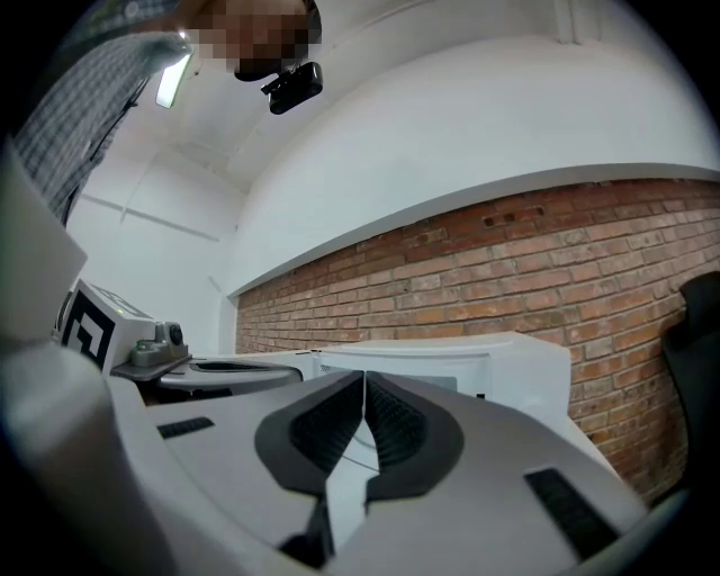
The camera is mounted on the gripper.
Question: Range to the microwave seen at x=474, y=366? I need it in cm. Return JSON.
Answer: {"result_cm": 19.4}

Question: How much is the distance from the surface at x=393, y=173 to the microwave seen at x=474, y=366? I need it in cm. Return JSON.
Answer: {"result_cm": 71.9}

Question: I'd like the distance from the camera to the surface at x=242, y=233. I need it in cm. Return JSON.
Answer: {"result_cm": 178.0}

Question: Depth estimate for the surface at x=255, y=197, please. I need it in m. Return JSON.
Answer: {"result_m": 1.813}

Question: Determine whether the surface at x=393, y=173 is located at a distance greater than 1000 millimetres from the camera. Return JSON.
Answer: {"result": false}

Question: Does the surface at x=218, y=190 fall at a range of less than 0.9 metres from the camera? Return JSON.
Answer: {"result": false}

